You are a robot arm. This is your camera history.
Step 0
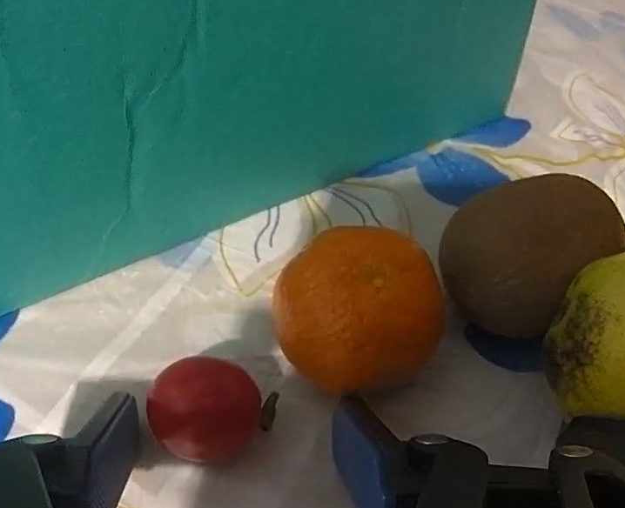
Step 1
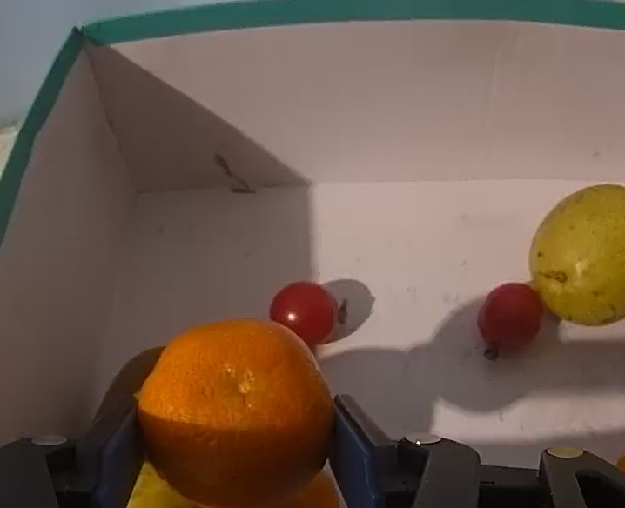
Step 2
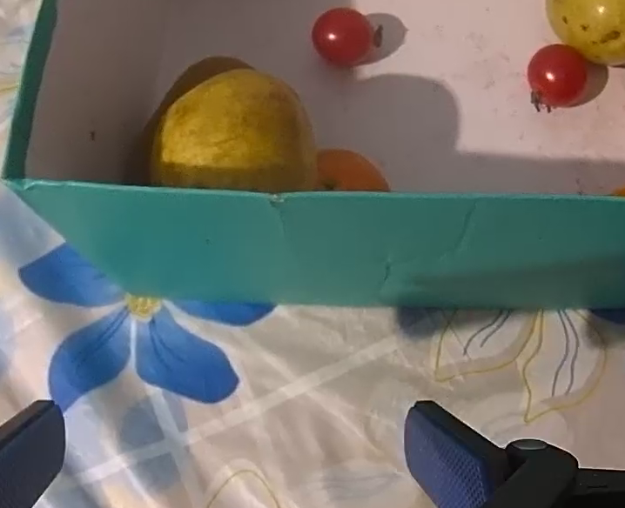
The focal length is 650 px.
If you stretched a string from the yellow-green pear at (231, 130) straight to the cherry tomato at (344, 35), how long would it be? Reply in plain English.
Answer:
The segment joining the yellow-green pear at (231, 130) and the cherry tomato at (344, 35) has a length of 10.7cm.
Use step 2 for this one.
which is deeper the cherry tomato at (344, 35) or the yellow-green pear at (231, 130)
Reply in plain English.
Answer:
Looking at the cherry tomato at (344, 35) and the yellow-green pear at (231, 130), the one further back is the cherry tomato.
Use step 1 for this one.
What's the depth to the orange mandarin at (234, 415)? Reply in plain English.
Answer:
Seen from the camera, the orange mandarin at (234, 415) lies at a depth of 12.2cm.
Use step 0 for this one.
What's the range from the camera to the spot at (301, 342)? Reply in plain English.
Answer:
The camera is separated from the spot at (301, 342) by 15.9cm.
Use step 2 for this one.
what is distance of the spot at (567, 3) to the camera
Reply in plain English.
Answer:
The z-distance from the camera to the spot at (567, 3) is 25.1cm.
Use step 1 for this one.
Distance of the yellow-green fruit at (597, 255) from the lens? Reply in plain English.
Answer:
Along the camera's viewing axis, the yellow-green fruit at (597, 255) is 23.2cm out.
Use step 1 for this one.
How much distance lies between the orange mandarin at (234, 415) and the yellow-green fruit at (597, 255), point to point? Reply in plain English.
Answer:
Measured in 3D, the distance from the orange mandarin at (234, 415) to the yellow-green fruit at (597, 255) is 16.8cm.
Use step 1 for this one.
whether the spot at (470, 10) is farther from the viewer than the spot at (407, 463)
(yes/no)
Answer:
Yes.
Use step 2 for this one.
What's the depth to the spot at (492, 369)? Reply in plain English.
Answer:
The camera depth at the spot at (492, 369) is 24.3cm.
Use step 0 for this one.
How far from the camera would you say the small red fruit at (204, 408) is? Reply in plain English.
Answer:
The depth of the small red fruit at (204, 408) is 14.6cm.
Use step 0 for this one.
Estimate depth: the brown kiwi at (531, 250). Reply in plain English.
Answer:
From where the picture was taken, the brown kiwi at (531, 250) is about 17.3cm away.
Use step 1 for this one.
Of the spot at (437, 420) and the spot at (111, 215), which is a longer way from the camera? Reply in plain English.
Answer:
Measured from the camera, the farther of the spot at (437, 420) and the spot at (111, 215) is the spot at (111, 215).
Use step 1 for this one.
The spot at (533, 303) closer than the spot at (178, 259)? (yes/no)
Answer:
Yes.
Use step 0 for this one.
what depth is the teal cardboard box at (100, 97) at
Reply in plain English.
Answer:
Along the camera's viewing axis, the teal cardboard box at (100, 97) is 14.7cm out.
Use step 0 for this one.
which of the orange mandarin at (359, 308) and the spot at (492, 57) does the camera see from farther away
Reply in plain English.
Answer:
Comparing the orange mandarin at (359, 308) with the spot at (492, 57), the object at greater depth is the spot at (492, 57).
